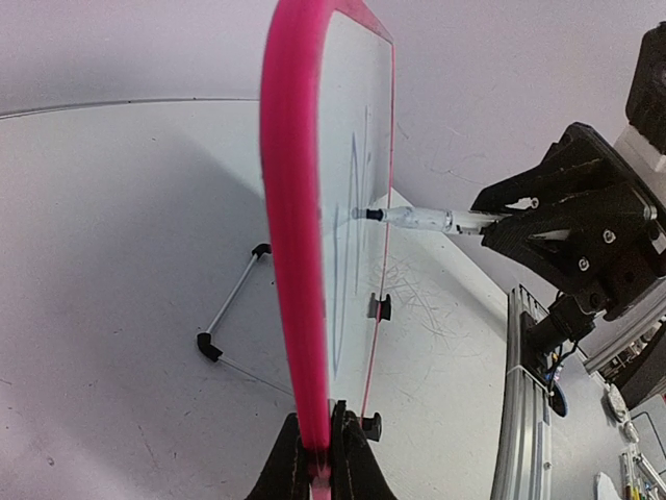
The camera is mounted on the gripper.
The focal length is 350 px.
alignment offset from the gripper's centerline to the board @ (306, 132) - Left: 0.2 cm; up: 8.2 cm
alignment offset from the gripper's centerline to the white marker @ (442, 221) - Right: 4.5 cm; up: 3.9 cm
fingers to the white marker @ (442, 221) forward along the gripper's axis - 5.9 cm
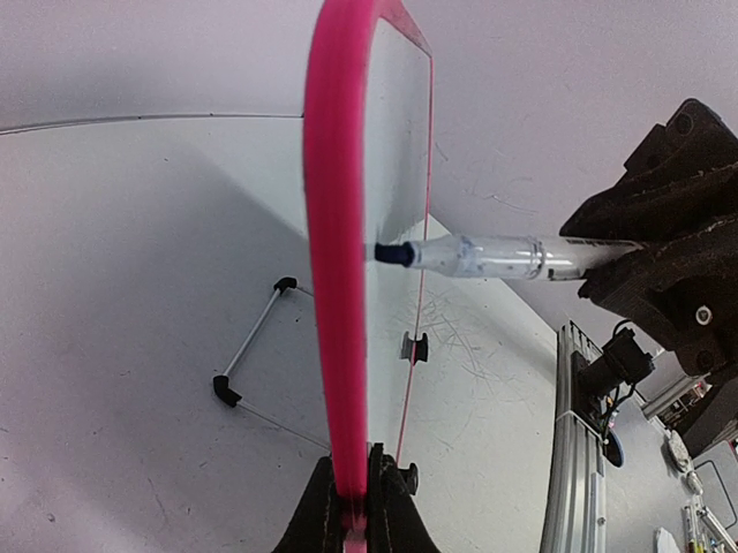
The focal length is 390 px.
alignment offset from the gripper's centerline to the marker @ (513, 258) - Right: 2.9 cm; up: 5.9 cm
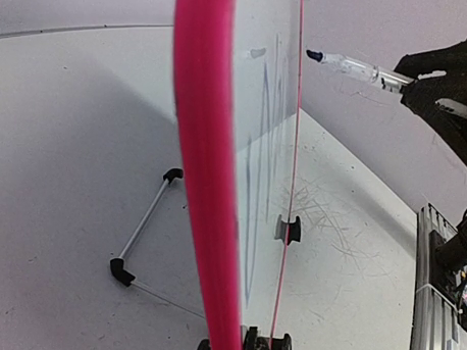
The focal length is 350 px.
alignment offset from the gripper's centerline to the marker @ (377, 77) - Right: 6.3 cm; up: 6.4 cm
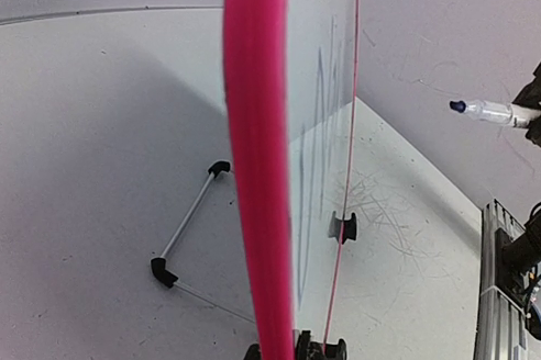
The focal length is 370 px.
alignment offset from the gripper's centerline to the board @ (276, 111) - Left: 0.2 cm; up: 7.4 cm
